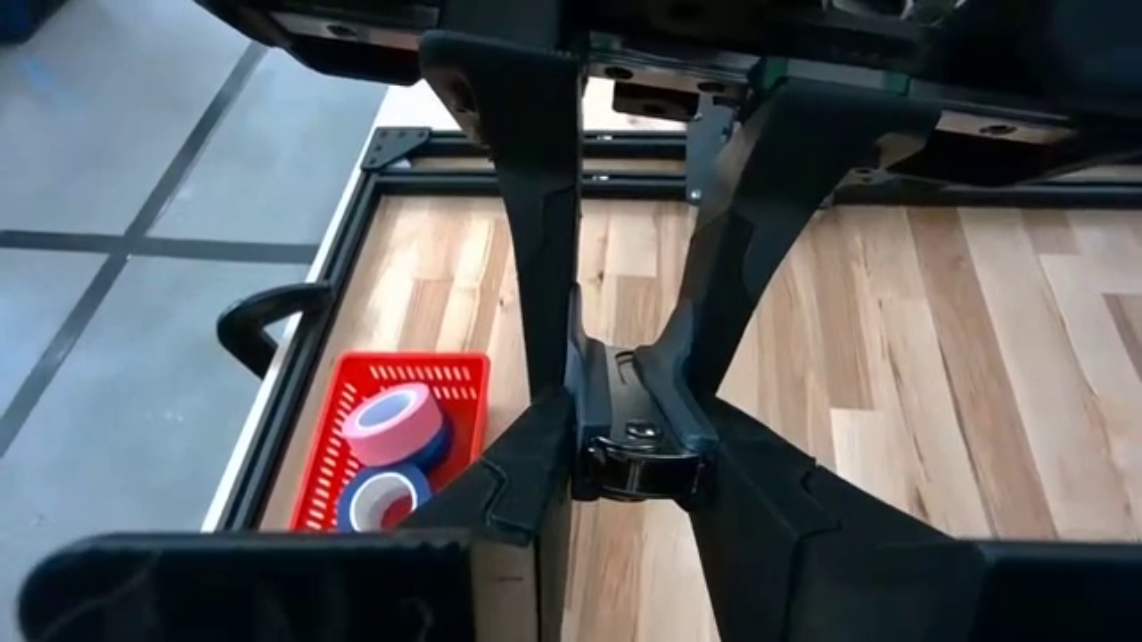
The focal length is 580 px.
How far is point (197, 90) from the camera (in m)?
2.144
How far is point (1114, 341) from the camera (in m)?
0.440
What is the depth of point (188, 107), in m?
2.094
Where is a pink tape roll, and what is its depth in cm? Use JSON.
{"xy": [395, 425], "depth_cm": 36.7}
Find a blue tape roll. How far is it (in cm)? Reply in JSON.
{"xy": [382, 484], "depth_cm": 37.5}
